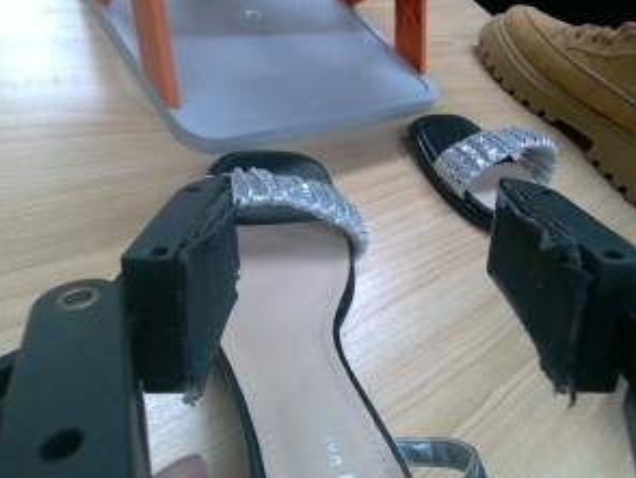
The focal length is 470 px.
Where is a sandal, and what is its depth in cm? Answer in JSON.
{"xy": [468, 156], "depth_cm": 31.9}
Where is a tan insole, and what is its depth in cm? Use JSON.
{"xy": [316, 433], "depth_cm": 15.7}
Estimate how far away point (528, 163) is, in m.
0.367
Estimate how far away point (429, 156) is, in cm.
33.9
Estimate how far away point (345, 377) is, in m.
0.182
